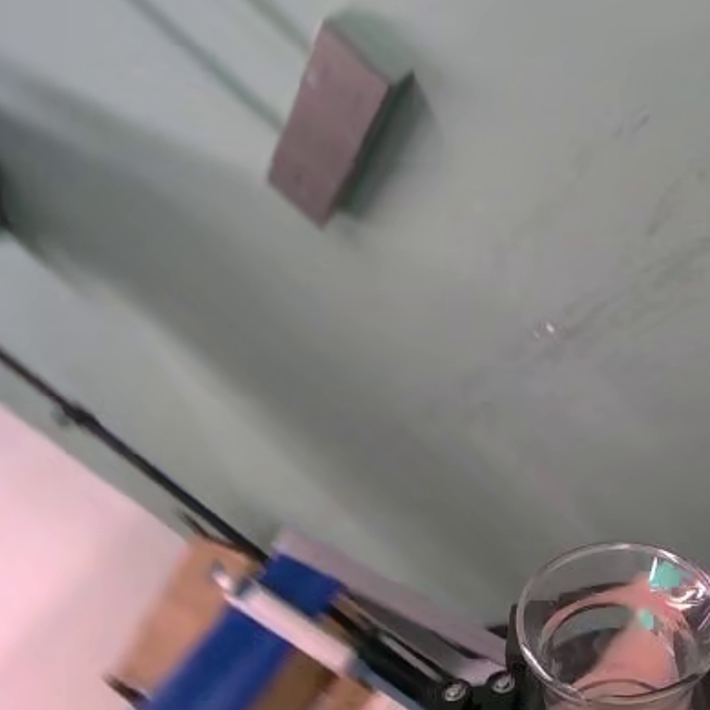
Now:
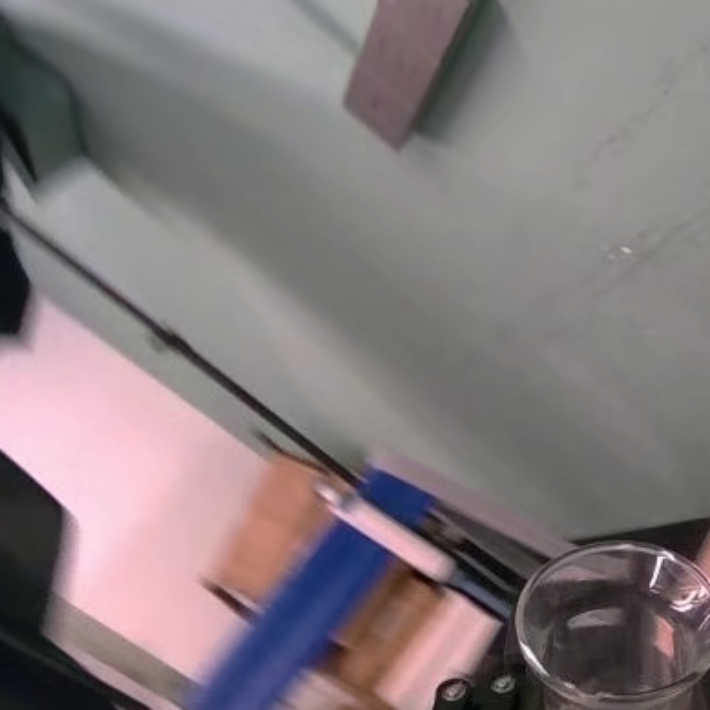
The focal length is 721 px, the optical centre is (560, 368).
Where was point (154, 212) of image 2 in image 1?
[76, 285]
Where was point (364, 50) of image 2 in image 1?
[287, 129]
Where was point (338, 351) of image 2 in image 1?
[265, 428]
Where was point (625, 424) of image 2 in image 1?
[554, 502]
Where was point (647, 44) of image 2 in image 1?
[560, 130]
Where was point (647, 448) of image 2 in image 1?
[577, 526]
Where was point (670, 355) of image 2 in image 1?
[596, 432]
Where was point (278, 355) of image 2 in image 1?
[203, 432]
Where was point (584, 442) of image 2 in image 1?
[515, 521]
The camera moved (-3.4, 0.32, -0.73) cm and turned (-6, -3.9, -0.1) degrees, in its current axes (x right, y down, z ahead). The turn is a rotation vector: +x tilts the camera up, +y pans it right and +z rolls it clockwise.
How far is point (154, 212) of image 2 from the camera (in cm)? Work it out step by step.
Match in image 1: (76, 285)
Lens distortion: small
With the camera's turn undone = (76, 285) rotated by (6, 3.9, 0.1) degrees = (137, 212)
Disparity in x = 137 − 154 = -17 px
Pixels from centre = 137 − 560 = -423 px
Depth = (focal length × move right − pixels from centre × move ahead) ÷ disparity = (721 × (-3.4) − (-423) × (-0.73)) ÷ (-17) = (-2451.4 − 308.79) ÷ (-17) = -2760.19 ÷ (-17) = 162.4 cm
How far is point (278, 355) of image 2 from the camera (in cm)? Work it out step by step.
Match in image 1: (203, 432)
Lens distortion: small
With the camera's turn undone = (203, 432) rotated by (6, 3.9, 0.1) degrees = (263, 355)
Disparity in x = 263 − 278 = -15 px
Pixels from centre = 263 − 560 = -297 px
Depth = (focal length × move right − pixels from centre × move ahead) ÷ disparity = (721 × (-3.4) − (-297) × (-0.73)) ÷ (-15) = (-2451.4 − 216.81) ÷ (-15) = -2668.21 ÷ (-15) = 177.9 cm
